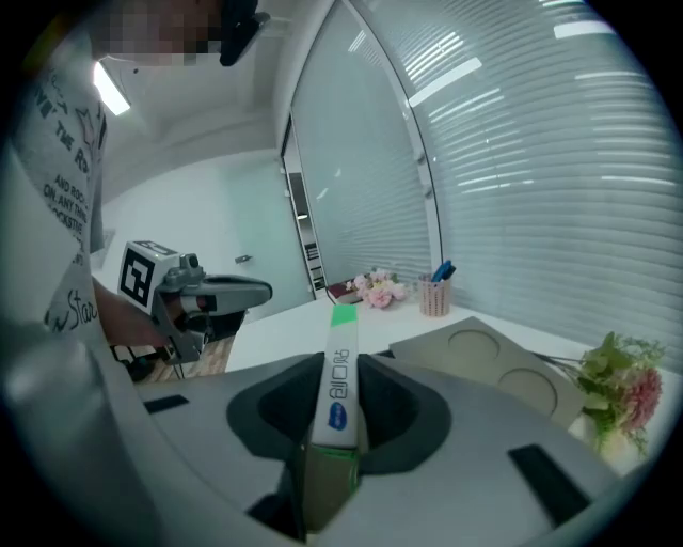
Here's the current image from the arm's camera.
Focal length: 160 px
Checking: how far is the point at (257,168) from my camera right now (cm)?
187.9 centimeters.
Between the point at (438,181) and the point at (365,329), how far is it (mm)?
433 millimeters.
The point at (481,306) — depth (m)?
0.339 meters.
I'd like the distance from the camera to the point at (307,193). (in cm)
128.3 centimeters.
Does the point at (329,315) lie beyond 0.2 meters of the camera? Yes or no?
Yes.
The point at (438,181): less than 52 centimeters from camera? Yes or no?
Yes.
